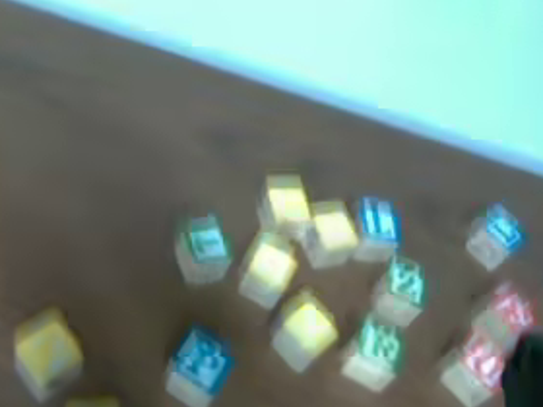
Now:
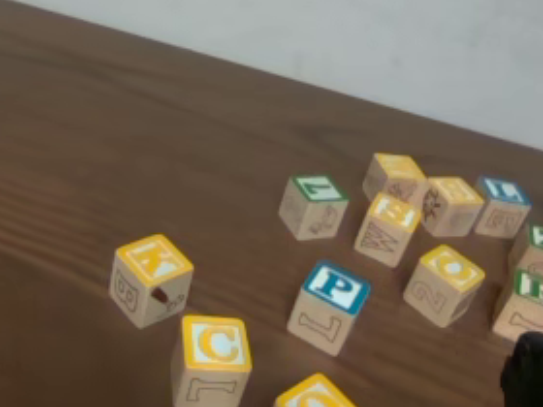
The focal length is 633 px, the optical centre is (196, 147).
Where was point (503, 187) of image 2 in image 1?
[380, 215]
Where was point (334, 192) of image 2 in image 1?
[220, 248]
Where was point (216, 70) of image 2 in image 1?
[137, 62]
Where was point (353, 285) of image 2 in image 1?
[219, 360]
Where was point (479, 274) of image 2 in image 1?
[332, 334]
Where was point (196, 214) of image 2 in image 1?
[99, 263]
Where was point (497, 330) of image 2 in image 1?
[344, 372]
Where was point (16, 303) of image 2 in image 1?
out of view
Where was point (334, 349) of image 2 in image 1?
out of view
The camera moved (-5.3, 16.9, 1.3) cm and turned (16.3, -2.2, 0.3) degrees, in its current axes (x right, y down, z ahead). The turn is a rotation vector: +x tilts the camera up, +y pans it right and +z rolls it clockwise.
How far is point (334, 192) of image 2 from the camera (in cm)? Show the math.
Same point in image 1: (220, 248)
Lens distortion: small
Without the rotation = (220, 248) rotated by (-16.3, 2.2, -0.3) degrees = (249, 447)
Parallax in y = 447 − 192 = 255 px
Pixels from centre = 447 − 147 = 300 px
Depth = (focal length × move down − pixels from centre × move ahead) / parallax = (633 × 16.9 − 300 × 1.3) / 255 = (10697.7 − 390) / 255 = 10307.7 / 255 = 40.4 cm
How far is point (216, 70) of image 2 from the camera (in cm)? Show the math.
Same point in image 1: (137, 62)
Lens distortion: small
Without the rotation = (137, 62) rotated by (-16.3, 2.2, -0.3) degrees = (162, 244)
Parallax in y = 244 − 70 = 174 px
Pixels from centre = 244 − 147 = 97 px
Depth = (focal length × move down − pixels from centre × move ahead) / parallax = (633 × 16.9 − 97 × 1.3) / 174 = (10697.7 − 126.1) / 174 = 10571.6 / 174 = 60.8 cm
